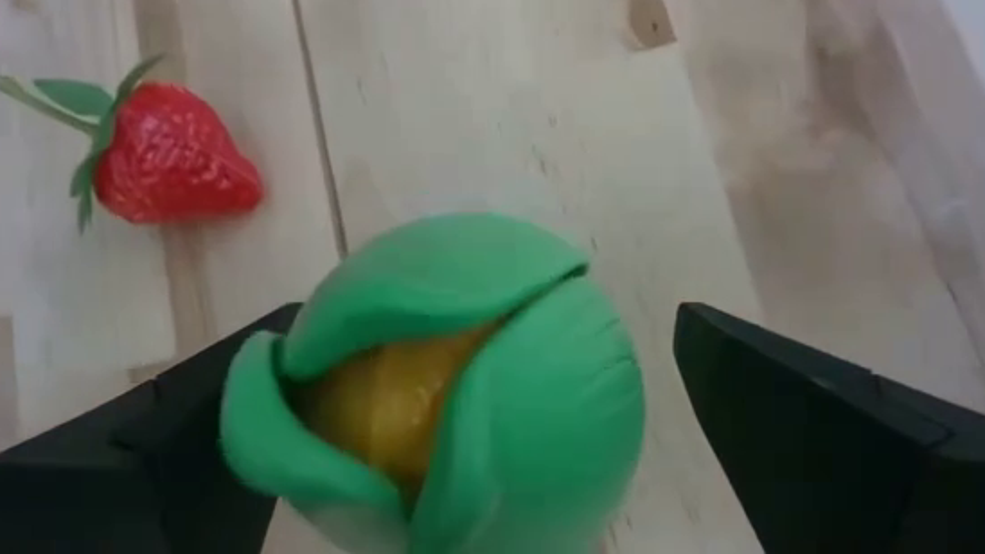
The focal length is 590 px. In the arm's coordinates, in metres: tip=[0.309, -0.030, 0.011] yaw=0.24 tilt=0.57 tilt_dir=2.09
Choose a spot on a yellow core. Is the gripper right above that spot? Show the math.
Yellow core: pixel (441, 375)
Where the gripper would land: (511, 328)
Offset right in the picture ≈ -0.004 m
Offset up in the picture ≈ -0.005 m
Picture right, in the arm's axes = (cos(yaw), sin(yaw)) = (cos(0.24), sin(0.24)) = (0.971, 0.238)
Picture up, in the arm's axes = (-sin(yaw), cos(yaw)) = (-0.238, 0.971)
Move = offset right × picture right + offset up × picture up = -0.004 × (0.971, 0.238) + (-0.005) × (-0.238, 0.971) = (-0.003, -0.006) m
Target = tip + move = (0.309, -0.030) + (-0.003, -0.006) = (0.306, -0.036) m
Distance to move = √((-0.003)² + (-0.006)²) = 0.007 m
Lined up (within 0.02 m)? 0.007 < 0.02, so yes
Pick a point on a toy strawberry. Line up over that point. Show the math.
Toy strawberry: pixel (171, 159)
Where the gripper would land: (511, 328)
Offset right in the picture ≈ -0.069 m
Offset up in the picture ≈ 0.034 m
Picture right, in the arm's axes = (cos(yaw), sin(yaw)) = (cos(0.24), sin(0.24)) = (0.971, 0.238)
Picture up, in the arm's axes = (-sin(yaw), cos(yaw)) = (-0.238, 0.971)
Move = offset right × picture right + offset up × picture up = -0.069 × (0.971, 0.238) + 0.034 × (-0.238, 0.971) = (-0.075, 0.017) m
Target = tip + move = (0.309, -0.030) + (-0.075, 0.017) = (0.234, -0.013) m
Distance to move = √((-0.075)² + 0.017²) = 0.077 m
Lined up before the move (within 0.02 m)? 0.077 ≥ 0.02, so no
